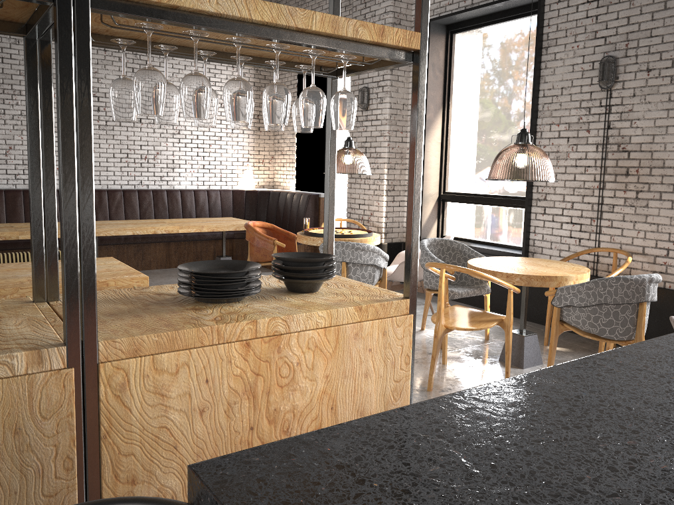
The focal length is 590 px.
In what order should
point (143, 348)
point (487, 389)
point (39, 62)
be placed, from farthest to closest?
point (39, 62), point (143, 348), point (487, 389)

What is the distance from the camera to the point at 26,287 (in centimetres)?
364

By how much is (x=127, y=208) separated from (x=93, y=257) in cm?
754

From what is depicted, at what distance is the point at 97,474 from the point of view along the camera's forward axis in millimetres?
1676

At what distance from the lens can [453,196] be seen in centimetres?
727

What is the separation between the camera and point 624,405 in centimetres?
118

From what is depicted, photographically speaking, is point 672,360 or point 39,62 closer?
point 672,360

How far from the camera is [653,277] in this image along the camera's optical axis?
3798 millimetres

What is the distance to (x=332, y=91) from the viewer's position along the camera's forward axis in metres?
2.62

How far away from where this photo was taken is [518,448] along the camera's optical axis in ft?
3.21

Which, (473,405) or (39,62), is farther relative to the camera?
(39,62)

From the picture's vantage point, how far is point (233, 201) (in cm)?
964

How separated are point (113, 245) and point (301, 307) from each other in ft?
22.3

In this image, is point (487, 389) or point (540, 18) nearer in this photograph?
point (487, 389)

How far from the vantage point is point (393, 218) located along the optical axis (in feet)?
25.1

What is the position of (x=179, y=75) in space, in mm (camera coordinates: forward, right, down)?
(9379, -2524, -2833)

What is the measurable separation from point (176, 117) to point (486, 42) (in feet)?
18.3

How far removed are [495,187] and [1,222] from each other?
6.36 m

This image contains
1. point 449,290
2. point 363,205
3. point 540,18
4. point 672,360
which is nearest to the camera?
point 672,360

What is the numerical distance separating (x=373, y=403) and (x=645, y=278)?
243cm

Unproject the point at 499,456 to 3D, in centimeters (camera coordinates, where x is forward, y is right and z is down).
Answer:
(95, 26, 33)

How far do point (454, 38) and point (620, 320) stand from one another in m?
4.56

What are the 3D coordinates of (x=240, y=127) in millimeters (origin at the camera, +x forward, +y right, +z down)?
(2249, -372, -482)
